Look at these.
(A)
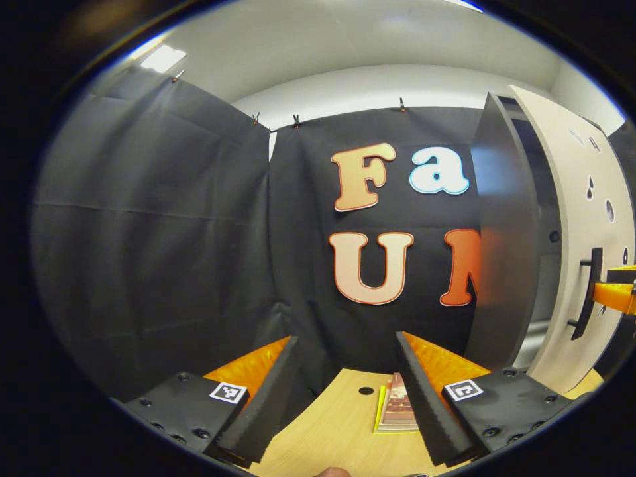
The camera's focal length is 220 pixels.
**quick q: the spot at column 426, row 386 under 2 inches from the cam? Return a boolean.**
False

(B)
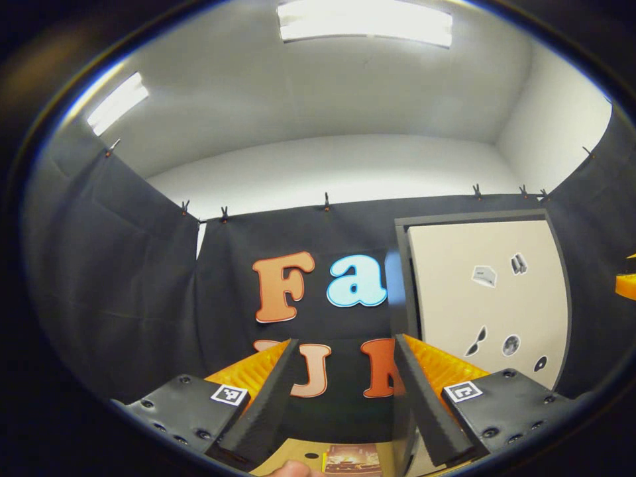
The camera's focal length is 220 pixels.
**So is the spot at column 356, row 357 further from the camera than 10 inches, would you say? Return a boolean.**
True

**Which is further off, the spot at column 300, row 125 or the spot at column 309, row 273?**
It's the spot at column 300, row 125.

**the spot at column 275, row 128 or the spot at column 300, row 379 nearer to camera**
The spot at column 300, row 379 is nearer.

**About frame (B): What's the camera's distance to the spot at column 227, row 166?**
Approximately 88.4 inches.

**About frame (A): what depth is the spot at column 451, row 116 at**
Maybe 26.2 inches.

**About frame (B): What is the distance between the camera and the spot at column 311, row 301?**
About 31.3 inches.

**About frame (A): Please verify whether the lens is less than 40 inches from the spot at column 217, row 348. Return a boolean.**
True

